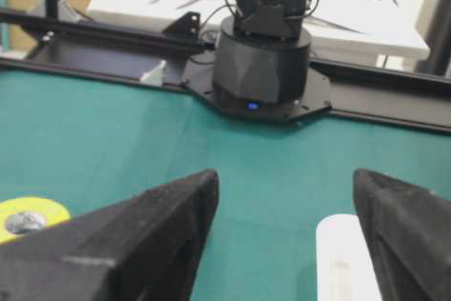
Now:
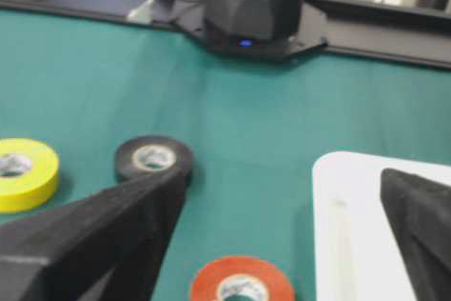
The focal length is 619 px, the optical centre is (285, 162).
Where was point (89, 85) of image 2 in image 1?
[102, 145]
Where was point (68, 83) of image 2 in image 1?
[82, 143]
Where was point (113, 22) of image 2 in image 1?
[127, 84]
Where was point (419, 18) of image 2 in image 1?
[419, 83]
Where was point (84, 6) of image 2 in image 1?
[98, 68]
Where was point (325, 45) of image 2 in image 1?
[329, 108]
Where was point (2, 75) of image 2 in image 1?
[19, 134]
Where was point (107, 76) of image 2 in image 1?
[119, 136]
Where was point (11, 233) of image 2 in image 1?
on the gripper
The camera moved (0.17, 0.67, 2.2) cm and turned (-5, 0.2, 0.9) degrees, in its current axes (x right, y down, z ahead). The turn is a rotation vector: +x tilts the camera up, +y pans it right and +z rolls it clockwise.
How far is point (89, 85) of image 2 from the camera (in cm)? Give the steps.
In image 1: (102, 145)
Lens distortion: small
Corrected for the turn = (102, 145) rotated by (5, -0.2, -0.9) degrees = (98, 94)
Shift in x = 98 - 89 = 9 px, too small to triangulate
Depth ~ 65.7 cm
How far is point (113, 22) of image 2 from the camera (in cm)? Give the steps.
In image 1: (127, 84)
Lens distortion: small
Corrected for the turn = (127, 84) rotated by (5, -0.2, -0.9) degrees = (121, 31)
Shift in y = 31 - 22 = 9 px, too small to triangulate
Depth ~ 78.2 cm
